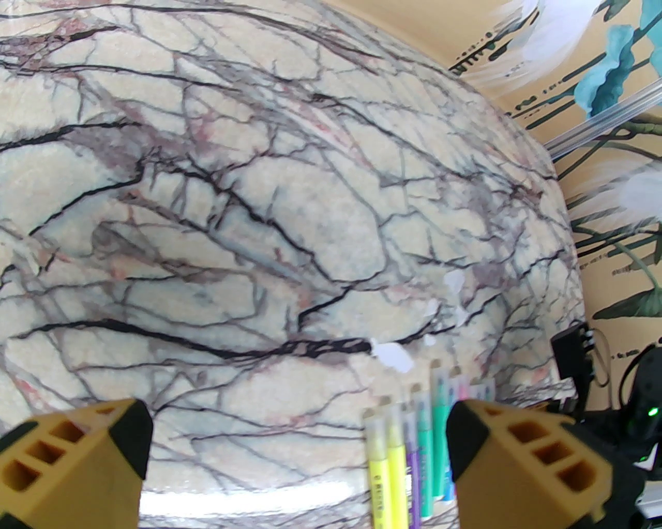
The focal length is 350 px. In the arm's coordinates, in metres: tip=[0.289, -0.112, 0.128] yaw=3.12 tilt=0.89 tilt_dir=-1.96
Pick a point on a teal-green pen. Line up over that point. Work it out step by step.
Teal-green pen: pixel (440, 375)
Spot straight below the gripper: (201, 388)
Offset right in the picture ≈ 0.210 m
Offset up in the picture ≈ 0.000 m
Picture right, in the arm's axes = (cos(yaw), sin(yaw)) = (cos(3.12), sin(3.12)) = (-1.000, 0.022)
Picture up, in the arm's axes = (-sin(yaw), cos(yaw)) = (-0.022, -1.000)
Move = offset right × picture right + offset up × picture up = 0.210 × (-1.000, 0.022) + 0.000 × (-0.022, -1.000) = (-0.210, 0.005) m
Target = tip + move = (0.289, -0.112) + (-0.210, 0.005) = (0.079, -0.107) m
Length of the move = √((-0.210)² + 0.005²) = 0.210 m
Lined up before moving (within 0.02 m)? 0.210 ≥ 0.02, so no
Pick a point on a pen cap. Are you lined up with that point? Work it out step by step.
Pen cap: pixel (375, 423)
Spot straight below the gripper: (201, 388)
Offset right in the picture ≈ 0.126 m
Offset up in the picture ≈ -0.031 m
Picture right, in the arm's axes = (cos(yaw), sin(yaw)) = (cos(3.12), sin(3.12)) = (-1.000, 0.022)
Picture up, in the arm's axes = (-sin(yaw), cos(yaw)) = (-0.022, -1.000)
Move = offset right × picture right + offset up × picture up = 0.126 × (-1.000, 0.022) + (-0.031) × (-0.022, -1.000) = (-0.125, 0.034) m
Target = tip + move = (0.289, -0.112) + (-0.125, 0.034) = (0.164, -0.078) m
Length of the move = √((-0.125)² + 0.034²) = 0.130 m
Lined up (within 0.02 m)? 0.130 ≥ 0.02, so no
